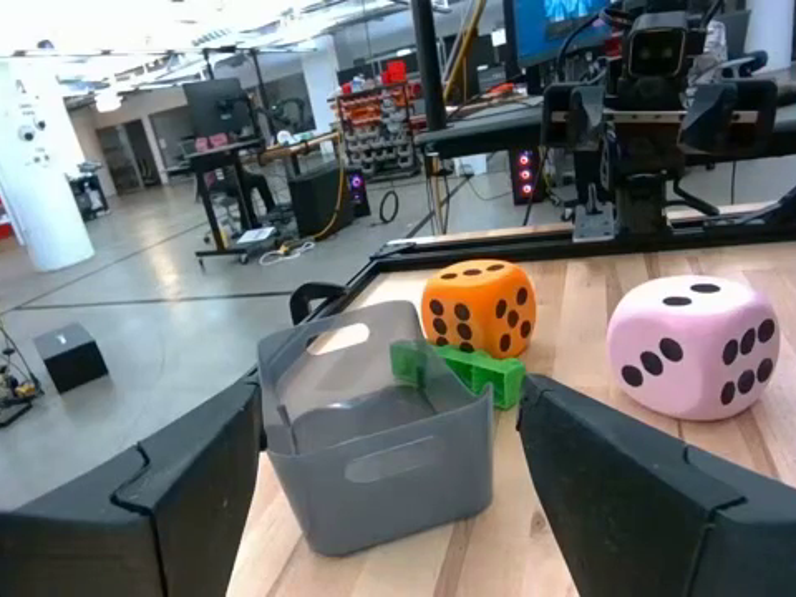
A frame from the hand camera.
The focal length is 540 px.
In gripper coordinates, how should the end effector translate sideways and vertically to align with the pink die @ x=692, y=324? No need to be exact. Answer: 212 mm to the right, 74 mm down
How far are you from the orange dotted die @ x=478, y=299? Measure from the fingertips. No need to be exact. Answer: 377 mm
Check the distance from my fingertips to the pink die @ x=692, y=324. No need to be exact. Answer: 315 mm
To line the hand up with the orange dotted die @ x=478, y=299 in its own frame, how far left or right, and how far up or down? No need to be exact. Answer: 105 mm to the right, 101 mm down
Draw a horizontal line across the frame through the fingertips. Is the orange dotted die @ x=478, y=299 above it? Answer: yes
